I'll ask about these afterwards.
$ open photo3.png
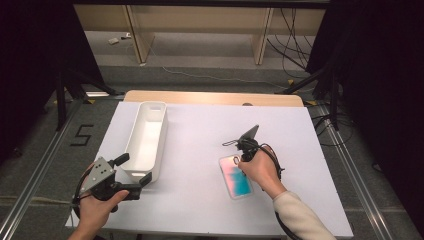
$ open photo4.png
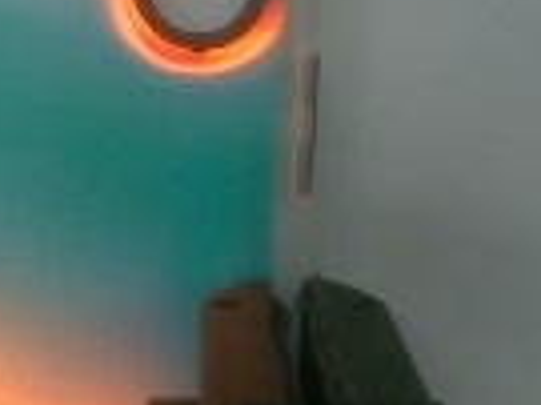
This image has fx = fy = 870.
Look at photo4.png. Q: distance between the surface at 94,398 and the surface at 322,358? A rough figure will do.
About 33mm

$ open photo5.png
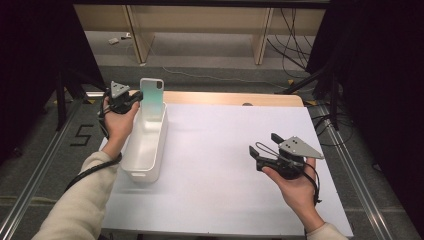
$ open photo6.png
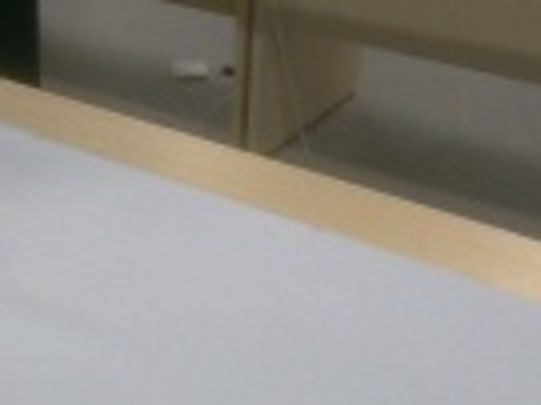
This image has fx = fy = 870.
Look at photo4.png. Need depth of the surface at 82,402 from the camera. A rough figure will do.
About 99mm

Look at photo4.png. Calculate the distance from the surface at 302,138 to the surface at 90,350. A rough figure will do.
About 35mm

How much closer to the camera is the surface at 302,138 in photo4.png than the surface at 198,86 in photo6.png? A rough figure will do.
2376mm

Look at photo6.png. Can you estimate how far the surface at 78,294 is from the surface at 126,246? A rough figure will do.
About 48mm

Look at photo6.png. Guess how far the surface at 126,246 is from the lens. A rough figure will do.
About 438mm

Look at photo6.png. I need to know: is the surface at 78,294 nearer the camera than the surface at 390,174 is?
Yes

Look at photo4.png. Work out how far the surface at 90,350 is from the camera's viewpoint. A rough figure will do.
About 98mm

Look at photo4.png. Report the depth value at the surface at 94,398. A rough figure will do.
About 99mm

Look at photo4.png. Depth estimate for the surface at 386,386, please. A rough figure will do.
About 75mm

